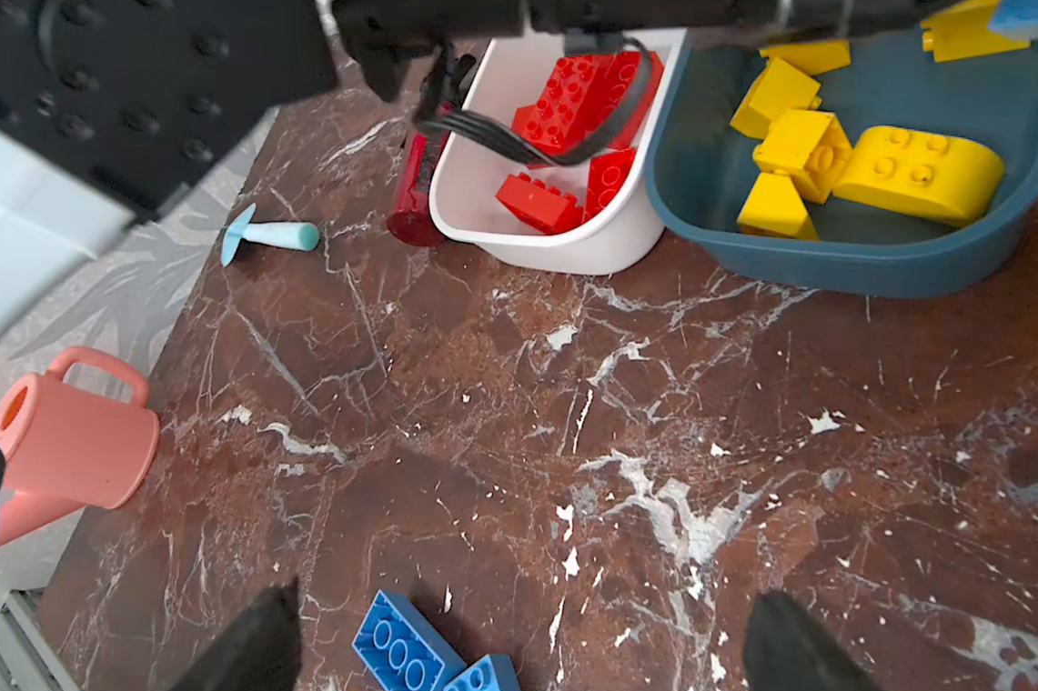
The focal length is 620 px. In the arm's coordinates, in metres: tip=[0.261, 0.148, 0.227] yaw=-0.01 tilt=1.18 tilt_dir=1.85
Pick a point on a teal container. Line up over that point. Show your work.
Teal container: at (864, 273)
Going straight down, the gripper lands at: (822, 681)
Error right in the image ≈ 0.064 m
Error up in the image ≈ 0.131 m
Image right, in the arm's axes = (cos(yaw), sin(yaw)) = (cos(-0.01), sin(-0.01)) = (1.000, -0.010)
Image up, in the arm's axes = (-sin(yaw), cos(yaw)) = (0.010, 1.000)
Move = error right × image right + error up × image up = 0.064 × (1.000, -0.010) + 0.131 × (0.010, 1.000) = (0.065, 0.130) m
New position = tip + move = (0.261, 0.148) + (0.065, 0.130) = (0.326, 0.278) m
Length of the move = √(0.065² + 0.130²) = 0.145 m
Lined up to begin with (within 0.02 m)? 0.145 ≥ 0.02, so no
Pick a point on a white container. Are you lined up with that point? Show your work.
White container: at (550, 255)
Going straight down, the gripper lands at: (822, 681)
Error right in the image ≈ -0.086 m
Error up in the image ≈ 0.202 m
Image right, in the arm's axes = (cos(yaw), sin(yaw)) = (cos(-0.01), sin(-0.01)) = (1.000, -0.010)
Image up, in the arm's axes = (-sin(yaw), cos(yaw)) = (0.010, 1.000)
Move = error right × image right + error up × image up = -0.086 × (1.000, -0.010) + 0.202 × (0.010, 1.000) = (-0.084, 0.203) m
New position = tip + move = (0.261, 0.148) + (-0.084, 0.203) = (0.177, 0.351) m
Length of the move = √((-0.084)² + 0.203²) = 0.220 m
Lined up (within 0.02 m)? 0.220 ≥ 0.02, so no
